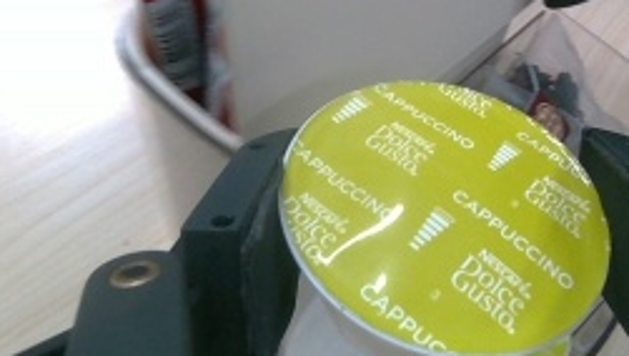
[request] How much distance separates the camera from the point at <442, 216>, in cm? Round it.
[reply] approximately 8 cm
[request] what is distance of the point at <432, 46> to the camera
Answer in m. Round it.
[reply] approximately 0.15 m
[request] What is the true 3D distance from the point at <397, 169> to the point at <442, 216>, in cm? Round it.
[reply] approximately 1 cm
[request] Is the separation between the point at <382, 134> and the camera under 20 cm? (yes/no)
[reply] yes
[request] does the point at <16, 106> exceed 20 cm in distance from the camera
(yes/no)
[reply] yes
